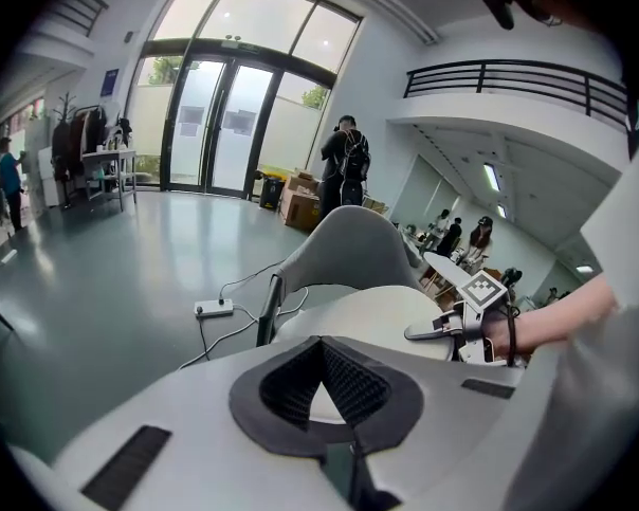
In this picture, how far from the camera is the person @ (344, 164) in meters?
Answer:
1.63
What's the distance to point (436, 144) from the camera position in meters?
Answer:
2.83
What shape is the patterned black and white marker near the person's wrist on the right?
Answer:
The marker is square.
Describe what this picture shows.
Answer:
A fisheye view of a bright indoor hall with a grey chair in front, a hand wearing a device on the right, and several people in the background near tall glass doors and a balcony.
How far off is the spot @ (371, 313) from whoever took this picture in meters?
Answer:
0.32
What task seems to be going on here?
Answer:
Someone using a hand-worn gripper device
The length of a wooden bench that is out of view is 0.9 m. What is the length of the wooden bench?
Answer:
The wooden bench is 0.9 m long.
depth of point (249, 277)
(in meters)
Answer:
1.16
